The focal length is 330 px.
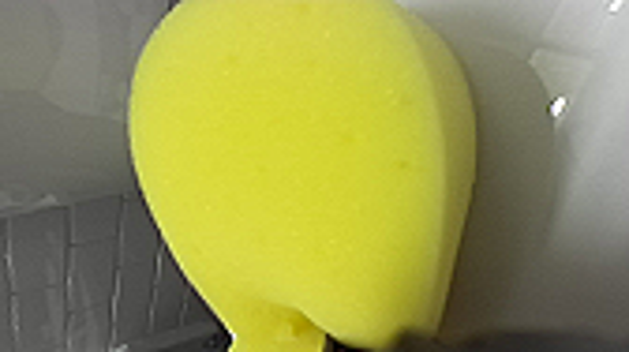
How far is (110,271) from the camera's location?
2.081ft

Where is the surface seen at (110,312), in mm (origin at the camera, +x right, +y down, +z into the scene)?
(-408, 280, 681)

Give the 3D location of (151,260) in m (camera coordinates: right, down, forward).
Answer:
(-0.321, 0.170, 0.681)

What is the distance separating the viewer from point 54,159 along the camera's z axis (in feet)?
1.106

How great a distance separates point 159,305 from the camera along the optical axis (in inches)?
29.66

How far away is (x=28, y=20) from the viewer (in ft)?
0.904

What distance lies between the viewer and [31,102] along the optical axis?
0.301m

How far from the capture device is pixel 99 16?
30.2cm

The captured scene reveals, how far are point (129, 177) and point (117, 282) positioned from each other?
376 mm

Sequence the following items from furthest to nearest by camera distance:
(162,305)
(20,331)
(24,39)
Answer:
(162,305) > (20,331) > (24,39)

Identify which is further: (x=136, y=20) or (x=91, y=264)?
(x=91, y=264)

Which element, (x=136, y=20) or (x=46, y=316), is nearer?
(x=136, y=20)

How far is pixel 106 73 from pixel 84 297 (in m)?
0.507

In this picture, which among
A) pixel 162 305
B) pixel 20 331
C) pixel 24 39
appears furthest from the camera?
pixel 162 305

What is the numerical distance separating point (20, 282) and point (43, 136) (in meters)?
0.376

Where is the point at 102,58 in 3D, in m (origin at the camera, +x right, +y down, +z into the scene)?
(-0.196, -0.117, 0.314)

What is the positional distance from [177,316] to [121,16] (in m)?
0.715

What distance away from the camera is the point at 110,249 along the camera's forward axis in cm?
61.1

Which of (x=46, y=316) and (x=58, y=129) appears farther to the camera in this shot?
(x=46, y=316)

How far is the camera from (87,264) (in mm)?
598

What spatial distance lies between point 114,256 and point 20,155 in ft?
1.185

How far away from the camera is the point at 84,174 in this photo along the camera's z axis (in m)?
0.364

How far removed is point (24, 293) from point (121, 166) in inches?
14.95
